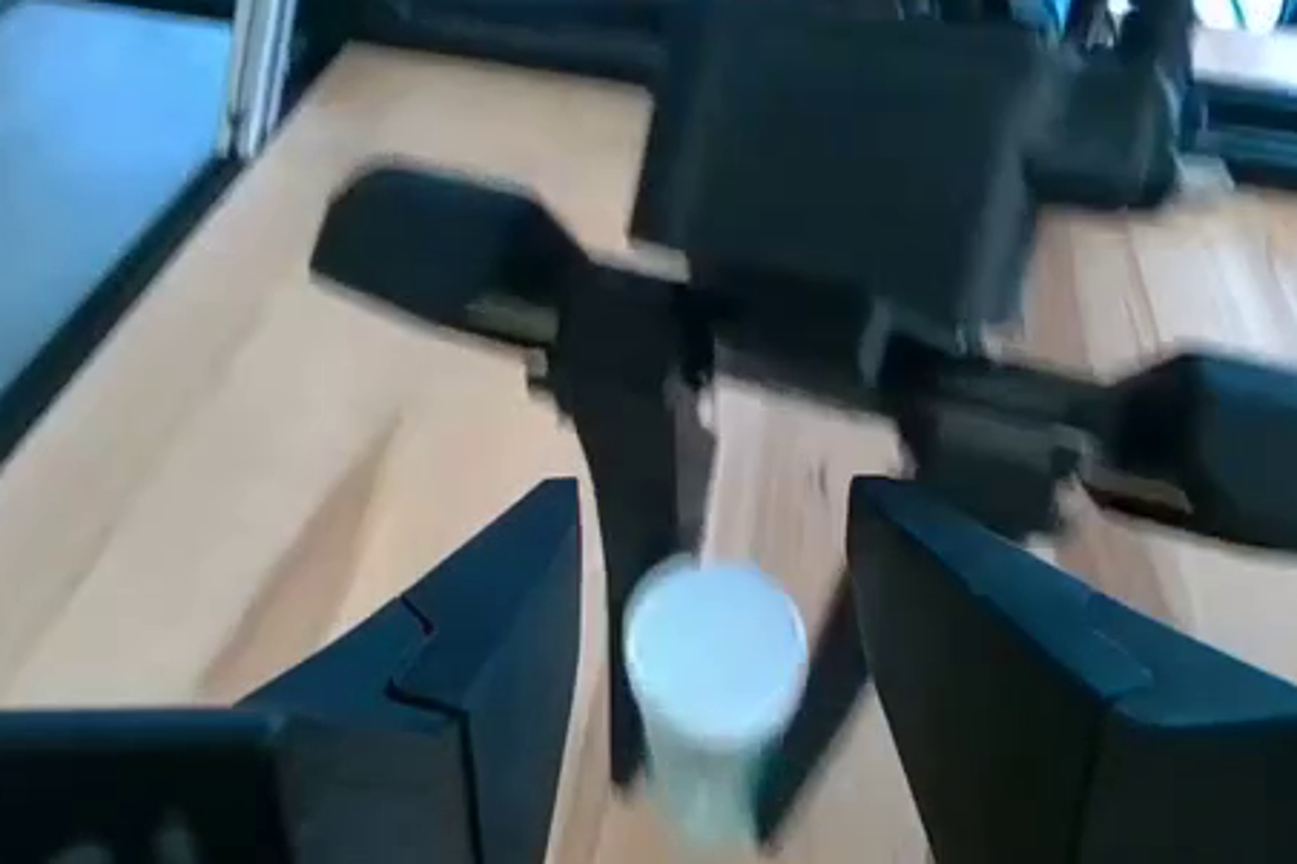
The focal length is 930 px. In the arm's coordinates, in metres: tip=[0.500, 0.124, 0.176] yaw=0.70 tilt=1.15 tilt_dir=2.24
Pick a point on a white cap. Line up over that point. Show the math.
White cap: at (715, 630)
Where the gripper would land: (712, 618)
Offset right in the image ≈ 0.001 m
Offset up in the image ≈ -0.002 m
Image right, in the arm's axes = (cos(yaw), sin(yaw)) = (cos(0.70), sin(0.70)) = (0.765, 0.644)
Image up, in the arm's axes = (-sin(yaw), cos(yaw)) = (-0.644, 0.765)
Move = offset right × image right + offset up × image up = 0.001 × (0.765, 0.644) + (-0.002) × (-0.644, 0.765) = (0.002, -0.001) m
New position = tip + move = (0.500, 0.124) + (0.002, -0.001) = (0.502, 0.123) m
Distance to move = √(0.002² + (-0.001)²) = 0.002 m
Already lined up (within 0.02 m)? 0.002 < 0.02, so yes
